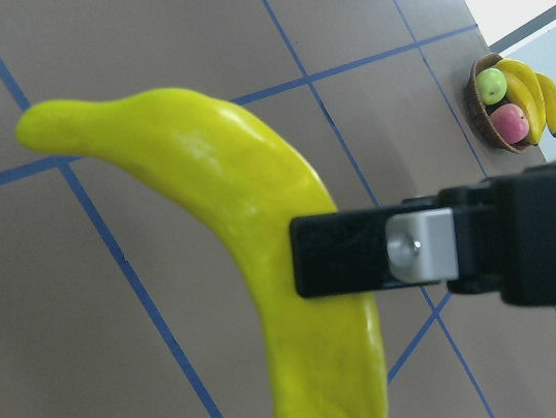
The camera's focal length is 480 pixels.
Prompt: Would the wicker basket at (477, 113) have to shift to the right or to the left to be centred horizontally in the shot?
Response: left

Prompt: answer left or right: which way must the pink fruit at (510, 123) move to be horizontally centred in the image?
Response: left

